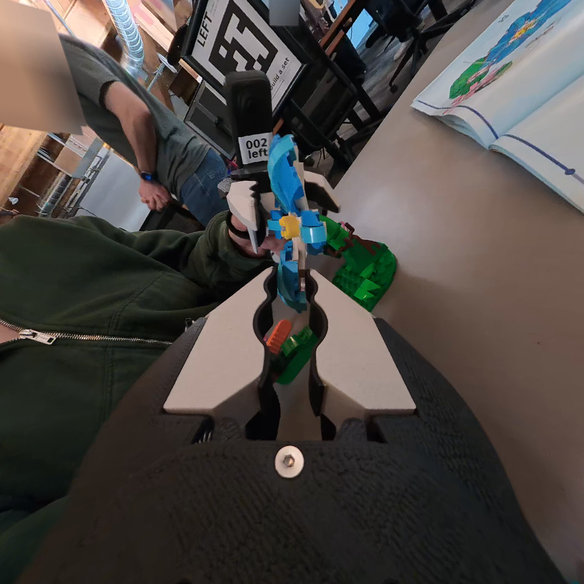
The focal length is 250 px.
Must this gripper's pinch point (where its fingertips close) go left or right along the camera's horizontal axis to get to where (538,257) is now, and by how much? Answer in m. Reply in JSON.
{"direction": "right", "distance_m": 0.118}

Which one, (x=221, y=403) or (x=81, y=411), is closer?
(x=221, y=403)

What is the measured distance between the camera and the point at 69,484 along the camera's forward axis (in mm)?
245

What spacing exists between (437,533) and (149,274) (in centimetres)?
40.5

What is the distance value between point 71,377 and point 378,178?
0.406 meters

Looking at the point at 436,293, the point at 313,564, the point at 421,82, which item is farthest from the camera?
the point at 421,82

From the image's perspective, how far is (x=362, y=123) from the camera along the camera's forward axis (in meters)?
2.275

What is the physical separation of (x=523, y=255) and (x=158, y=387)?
16.9 centimetres

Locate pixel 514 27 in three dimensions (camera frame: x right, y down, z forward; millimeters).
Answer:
(202, -240, 222)

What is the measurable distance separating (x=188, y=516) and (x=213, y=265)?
38.1cm

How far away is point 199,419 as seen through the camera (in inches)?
2.44

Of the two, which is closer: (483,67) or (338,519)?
(338,519)

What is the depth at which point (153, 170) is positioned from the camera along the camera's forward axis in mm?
1002

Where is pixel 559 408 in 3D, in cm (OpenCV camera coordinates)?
(9.6, 4.2, 8.8)

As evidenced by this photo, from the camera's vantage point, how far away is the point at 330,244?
0.624ft

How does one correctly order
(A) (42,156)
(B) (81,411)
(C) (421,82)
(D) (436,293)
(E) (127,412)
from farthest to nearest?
(A) (42,156) → (C) (421,82) → (B) (81,411) → (D) (436,293) → (E) (127,412)

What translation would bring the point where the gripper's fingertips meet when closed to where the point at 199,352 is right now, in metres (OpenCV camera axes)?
(-0.030, 0.033, -0.072)

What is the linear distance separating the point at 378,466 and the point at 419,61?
3.234 meters

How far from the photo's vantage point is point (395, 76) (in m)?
2.279

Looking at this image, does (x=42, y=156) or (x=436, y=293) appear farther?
(x=42, y=156)

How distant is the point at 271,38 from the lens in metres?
0.650

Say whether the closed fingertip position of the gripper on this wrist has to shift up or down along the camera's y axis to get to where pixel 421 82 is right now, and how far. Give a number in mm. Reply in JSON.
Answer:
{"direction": "up", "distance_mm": 264}

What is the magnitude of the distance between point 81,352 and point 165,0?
15.984ft

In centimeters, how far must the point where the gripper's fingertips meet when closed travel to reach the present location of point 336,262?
11.5

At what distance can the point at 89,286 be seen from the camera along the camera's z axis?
1.046 feet

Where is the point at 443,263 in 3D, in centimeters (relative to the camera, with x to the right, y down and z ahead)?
(9.7, -1.8, 15.6)

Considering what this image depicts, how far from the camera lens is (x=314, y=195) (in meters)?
0.204
